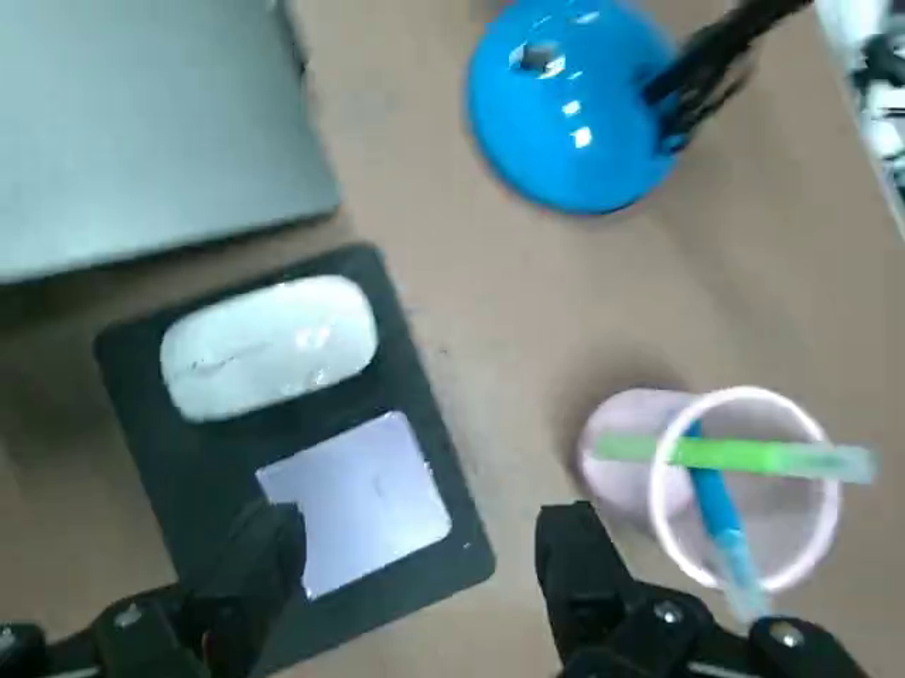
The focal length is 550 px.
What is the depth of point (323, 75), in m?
0.29
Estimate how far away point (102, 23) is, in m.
0.23
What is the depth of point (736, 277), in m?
0.33
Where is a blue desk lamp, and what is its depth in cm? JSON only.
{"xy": [574, 106], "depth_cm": 30.5}
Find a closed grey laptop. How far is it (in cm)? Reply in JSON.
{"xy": [142, 127], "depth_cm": 23.3}
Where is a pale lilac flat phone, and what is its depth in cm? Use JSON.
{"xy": [362, 502], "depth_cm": 28.9}
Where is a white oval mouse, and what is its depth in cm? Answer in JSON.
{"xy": [270, 348], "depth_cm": 26.4}
